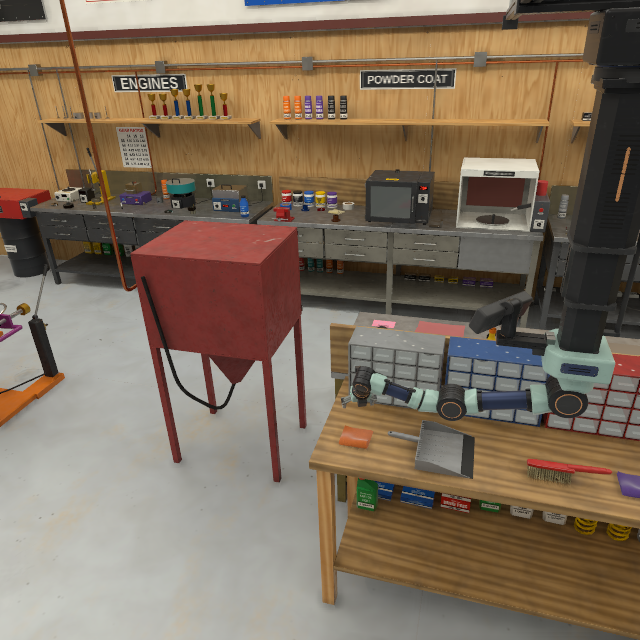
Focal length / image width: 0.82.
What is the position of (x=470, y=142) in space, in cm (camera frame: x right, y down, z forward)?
(135.2, -159.4, 477.7)

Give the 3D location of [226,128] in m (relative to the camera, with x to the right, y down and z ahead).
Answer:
(-0.939, -1.923, 5.341)

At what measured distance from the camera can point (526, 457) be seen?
2.068m

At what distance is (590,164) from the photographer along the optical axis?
1.327 metres

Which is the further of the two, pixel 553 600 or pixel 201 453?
pixel 201 453

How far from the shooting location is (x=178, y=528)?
9.639 ft

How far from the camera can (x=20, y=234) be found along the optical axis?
19.873 ft

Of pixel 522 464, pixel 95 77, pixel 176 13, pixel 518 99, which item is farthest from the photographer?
pixel 95 77

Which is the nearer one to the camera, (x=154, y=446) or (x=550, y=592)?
(x=550, y=592)

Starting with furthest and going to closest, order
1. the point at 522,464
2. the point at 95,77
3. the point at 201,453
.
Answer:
the point at 95,77 → the point at 201,453 → the point at 522,464

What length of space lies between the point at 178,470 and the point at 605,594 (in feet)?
7.778

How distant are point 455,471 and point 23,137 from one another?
243.94 inches

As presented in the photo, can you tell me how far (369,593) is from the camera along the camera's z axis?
8.390ft

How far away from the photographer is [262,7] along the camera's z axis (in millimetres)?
4743

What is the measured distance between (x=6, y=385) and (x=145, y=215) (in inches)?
79.39

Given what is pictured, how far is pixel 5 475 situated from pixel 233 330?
187.0cm

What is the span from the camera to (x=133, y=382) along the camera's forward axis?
4235 millimetres

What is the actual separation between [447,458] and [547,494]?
0.369 meters

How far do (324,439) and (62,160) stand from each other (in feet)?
17.596

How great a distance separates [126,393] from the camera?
4103 millimetres

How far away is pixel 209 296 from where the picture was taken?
2.731 meters

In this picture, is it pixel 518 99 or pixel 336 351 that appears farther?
pixel 518 99

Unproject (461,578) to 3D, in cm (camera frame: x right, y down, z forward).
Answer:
(61.3, 111.9, 230.2)
